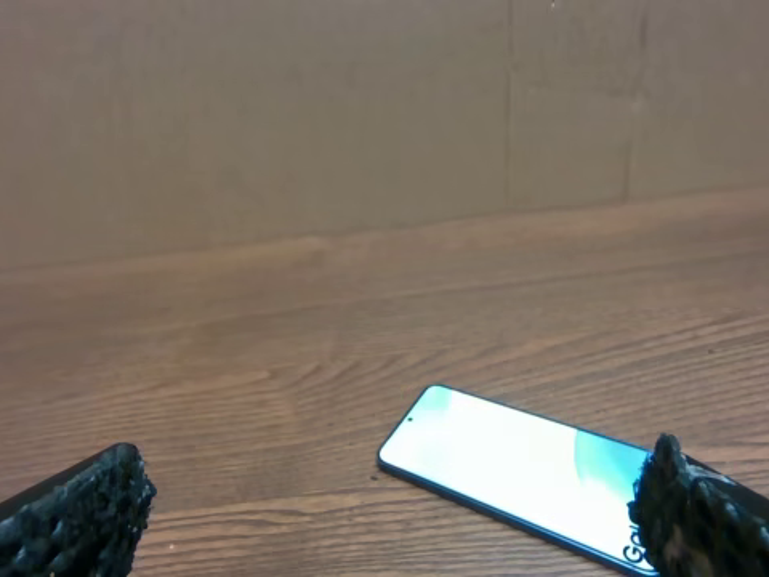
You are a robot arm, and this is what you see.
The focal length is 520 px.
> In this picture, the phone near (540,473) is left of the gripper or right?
right
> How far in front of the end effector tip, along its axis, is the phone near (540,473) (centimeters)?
14.3 cm
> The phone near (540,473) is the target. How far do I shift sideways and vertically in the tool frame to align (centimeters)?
right: 7.8 cm, down: 14.7 cm
